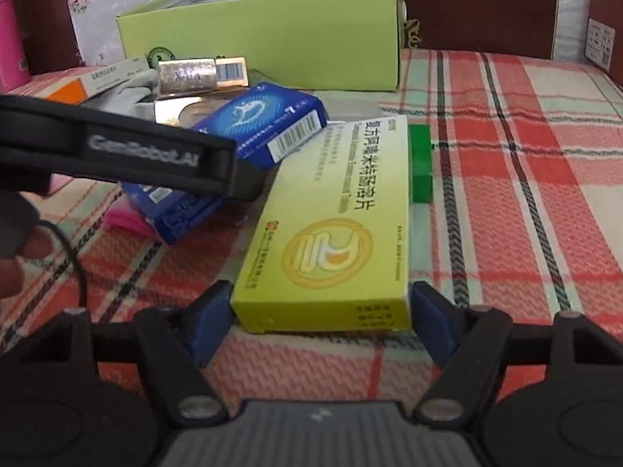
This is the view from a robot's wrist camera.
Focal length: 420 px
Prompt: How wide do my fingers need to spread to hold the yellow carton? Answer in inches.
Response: 2.2 in

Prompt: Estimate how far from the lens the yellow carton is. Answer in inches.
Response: 5.4 in

